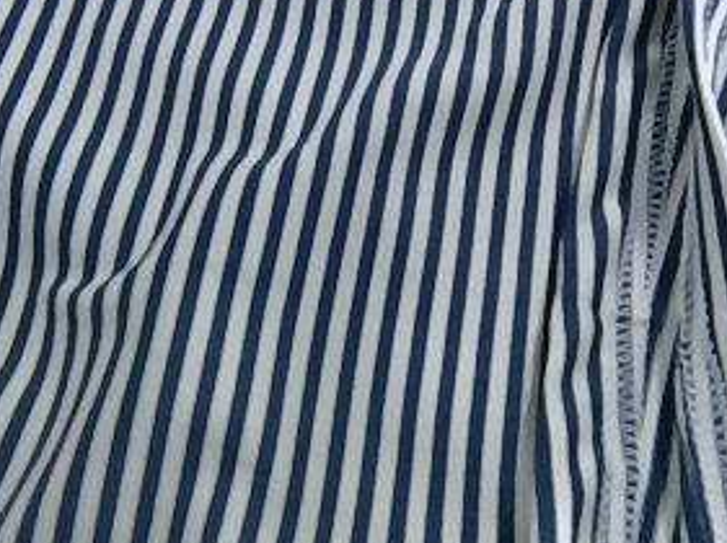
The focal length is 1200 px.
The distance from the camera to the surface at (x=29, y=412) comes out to nine inches.
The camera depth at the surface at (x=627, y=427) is eight inches.
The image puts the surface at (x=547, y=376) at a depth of eight inches.
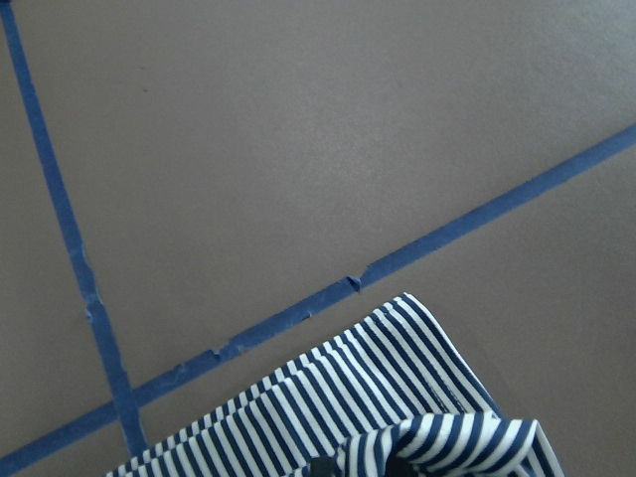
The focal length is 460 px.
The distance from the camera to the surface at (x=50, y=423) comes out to nine inches.
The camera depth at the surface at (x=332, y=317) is nine inches.
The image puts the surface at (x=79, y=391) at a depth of nine inches.
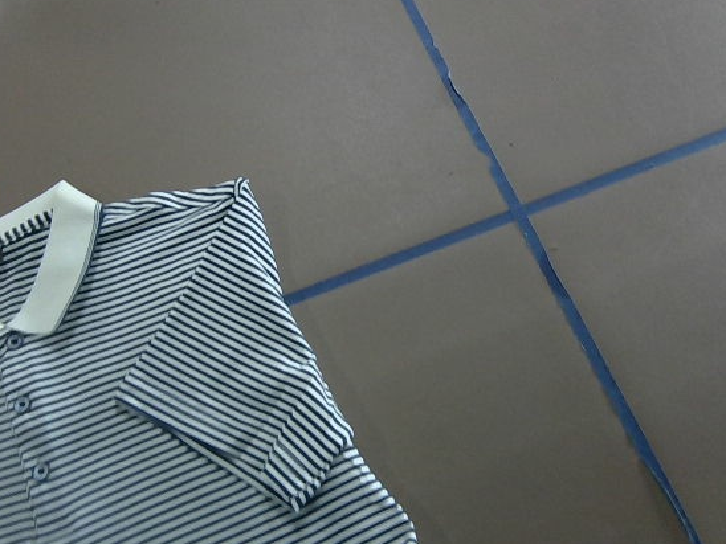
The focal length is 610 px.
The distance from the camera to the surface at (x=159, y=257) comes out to nineteen inches.
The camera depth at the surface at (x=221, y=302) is eighteen inches.
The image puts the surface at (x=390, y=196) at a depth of nineteen inches.
